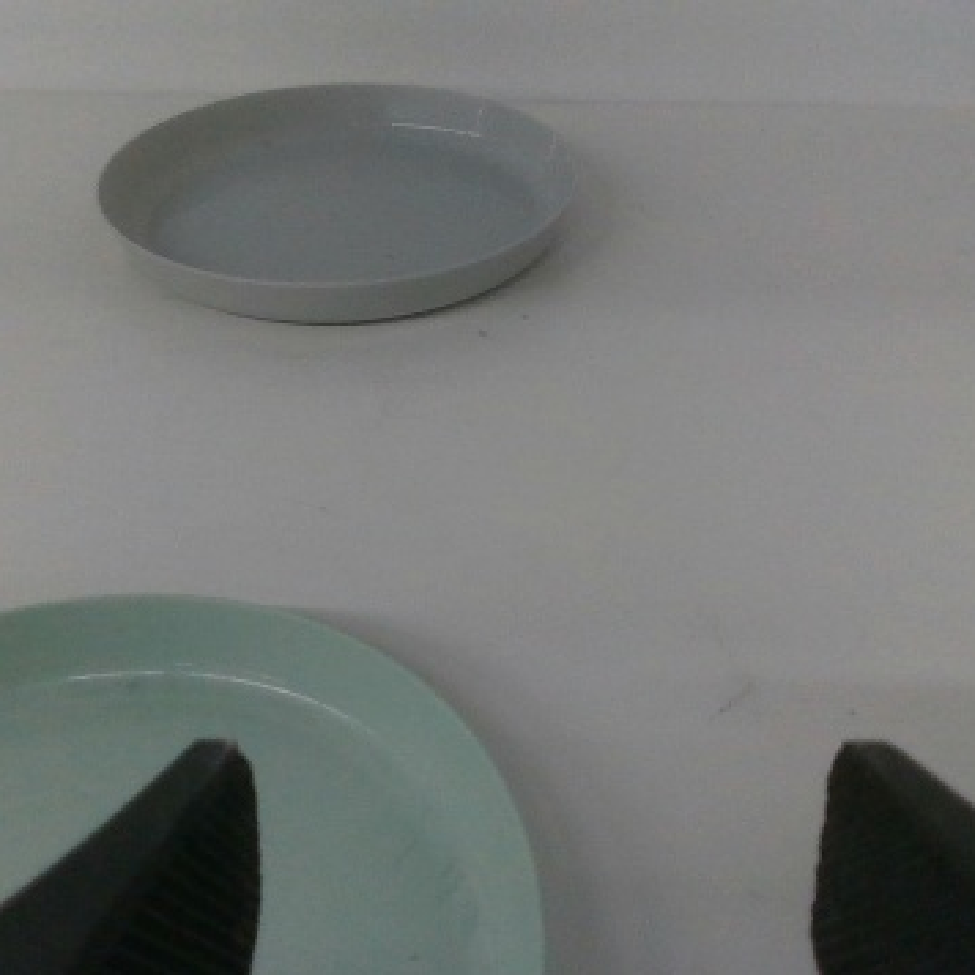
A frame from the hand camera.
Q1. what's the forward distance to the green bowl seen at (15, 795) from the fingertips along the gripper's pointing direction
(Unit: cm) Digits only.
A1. 13.1

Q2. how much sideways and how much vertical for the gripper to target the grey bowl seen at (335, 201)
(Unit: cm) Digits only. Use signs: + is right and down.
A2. (-6.7, -1.1)

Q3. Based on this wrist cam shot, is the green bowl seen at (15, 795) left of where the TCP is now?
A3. Yes

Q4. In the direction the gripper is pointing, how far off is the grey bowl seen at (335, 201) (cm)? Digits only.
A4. 42.7

